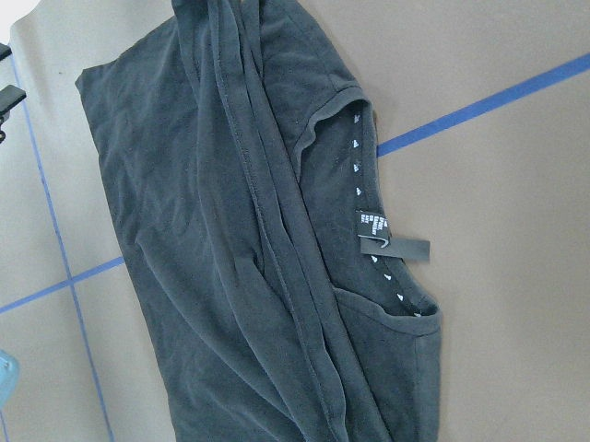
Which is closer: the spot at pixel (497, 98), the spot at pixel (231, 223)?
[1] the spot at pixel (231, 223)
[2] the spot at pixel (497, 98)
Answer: 2
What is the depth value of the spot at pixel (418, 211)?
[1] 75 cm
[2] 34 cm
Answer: 2
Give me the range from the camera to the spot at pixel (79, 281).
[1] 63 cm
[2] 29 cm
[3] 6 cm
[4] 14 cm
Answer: 1
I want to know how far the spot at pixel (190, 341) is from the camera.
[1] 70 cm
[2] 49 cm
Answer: 2
